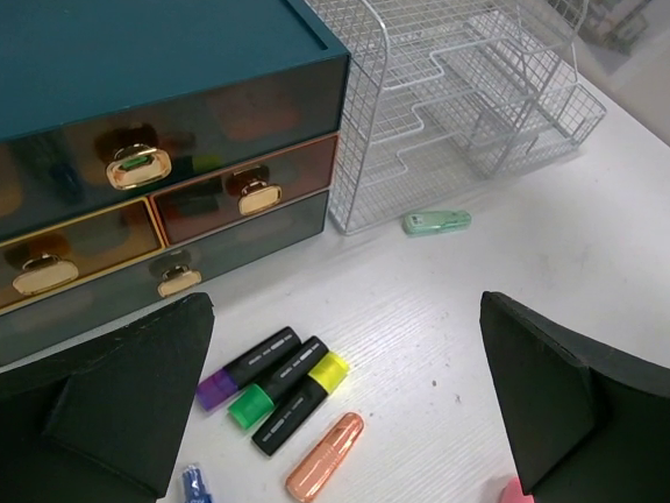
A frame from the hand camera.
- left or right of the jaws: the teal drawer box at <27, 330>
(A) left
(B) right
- A
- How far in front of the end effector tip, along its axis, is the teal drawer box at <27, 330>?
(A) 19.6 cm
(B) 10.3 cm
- B
